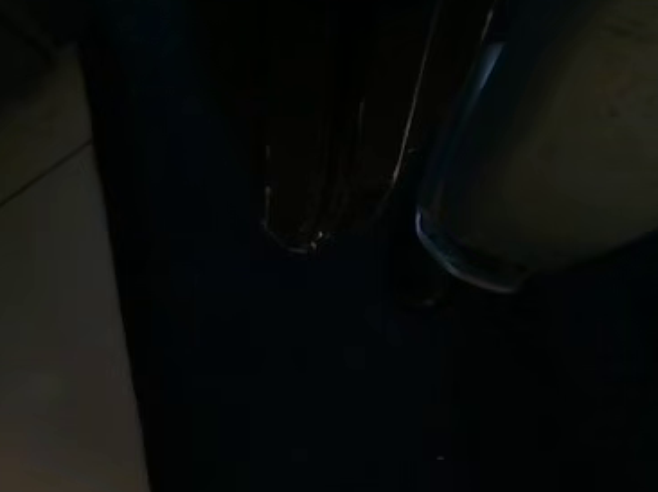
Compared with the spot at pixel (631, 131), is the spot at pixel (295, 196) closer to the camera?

yes

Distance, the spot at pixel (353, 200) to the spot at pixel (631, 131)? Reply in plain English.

Roughly 8.2 cm.

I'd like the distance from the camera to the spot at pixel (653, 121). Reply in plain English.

Its depth is about 14.5 cm.

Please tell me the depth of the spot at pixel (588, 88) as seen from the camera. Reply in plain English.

Close to 13.6 cm.

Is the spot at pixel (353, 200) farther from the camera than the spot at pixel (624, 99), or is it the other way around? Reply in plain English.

Farther: the spot at pixel (624, 99)

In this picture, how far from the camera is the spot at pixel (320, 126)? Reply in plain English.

About 7.9 cm from the camera.

